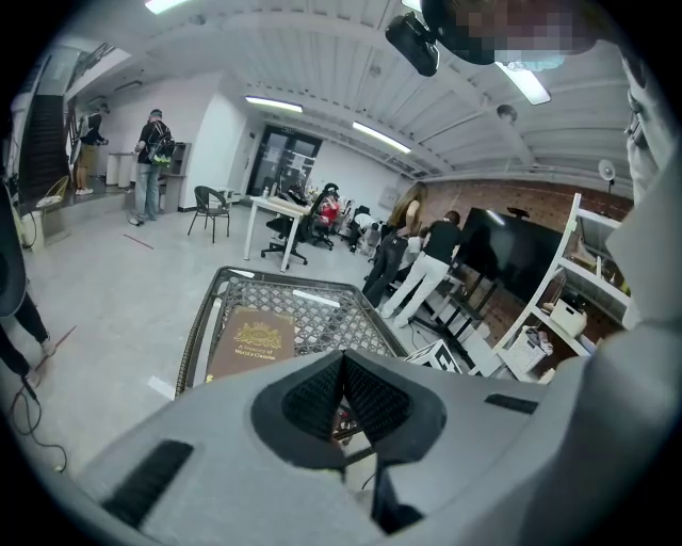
[INFO] depth of the point at x=239, y=269: 0.5 m
[INFO] closer: the table at x=310, y=305 or the point at x=410, y=252: the table at x=310, y=305
[INFO] depth reading for the book: 0.3 m
